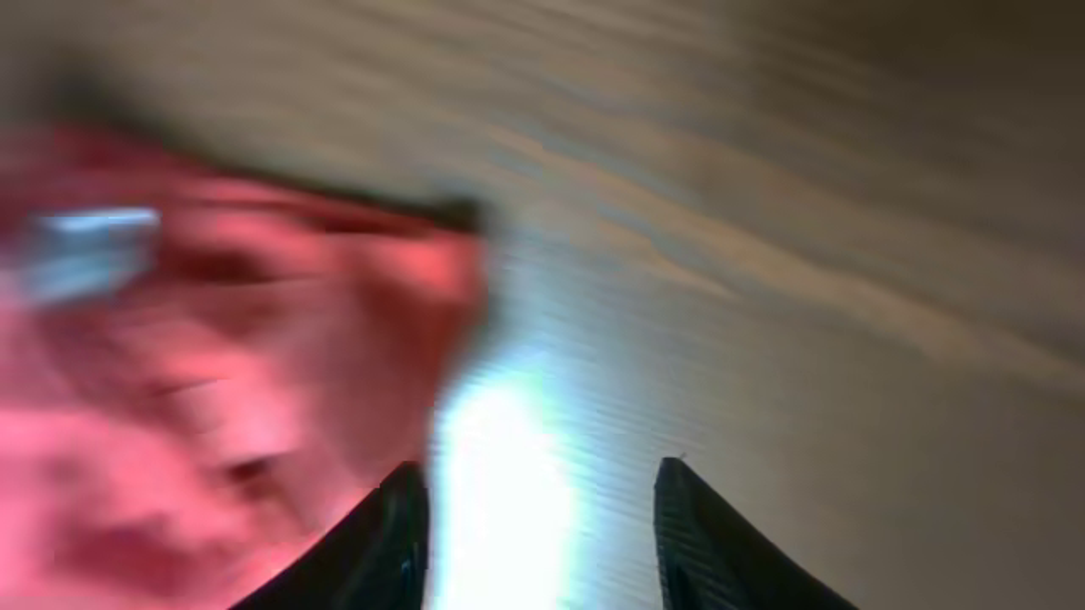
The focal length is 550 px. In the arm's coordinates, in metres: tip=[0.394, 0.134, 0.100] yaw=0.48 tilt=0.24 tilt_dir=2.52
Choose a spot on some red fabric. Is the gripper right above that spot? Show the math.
Red fabric: at (212, 392)
Spot straight below the gripper: (572, 333)
Gap right in the image ~ -0.135 m
Gap up in the image ~ -0.024 m
Image right, in the arm's axes = (cos(yaw), sin(yaw)) = (cos(0.48), sin(0.48)) = (0.887, 0.462)
Image up, in the arm's axes = (-sin(yaw), cos(yaw)) = (-0.462, 0.887)
Move = gap right * image right + gap up * image up = -0.135 * (0.887, 0.462) + (-0.024) * (-0.462, 0.887) = (-0.109, -0.084) m
Goal = tip + move = (0.394, 0.134) + (-0.109, -0.084) = (0.285, 0.050) m
Length of the move = sqrt((-0.109)**2 + (-0.084)**2) = 0.138 m
Lined up (within 0.02 m)? 0.138 >= 0.02, so no
